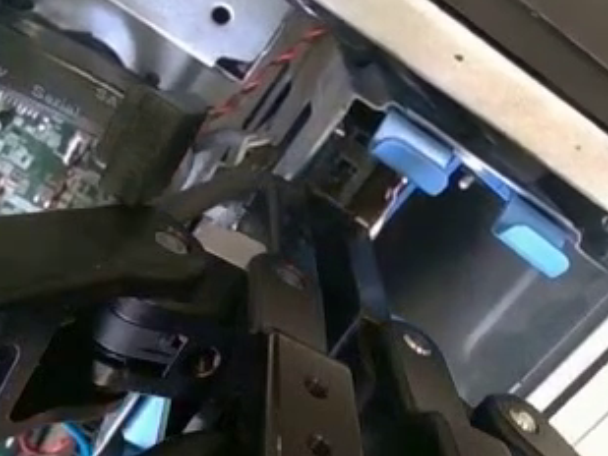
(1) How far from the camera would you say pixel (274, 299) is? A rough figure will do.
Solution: 115 millimetres
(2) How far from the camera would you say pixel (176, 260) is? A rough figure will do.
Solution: 112 millimetres
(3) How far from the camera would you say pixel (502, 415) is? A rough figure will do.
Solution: 118 millimetres
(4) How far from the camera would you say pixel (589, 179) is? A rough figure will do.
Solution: 144 millimetres
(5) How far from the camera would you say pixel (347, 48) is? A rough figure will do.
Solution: 168 millimetres
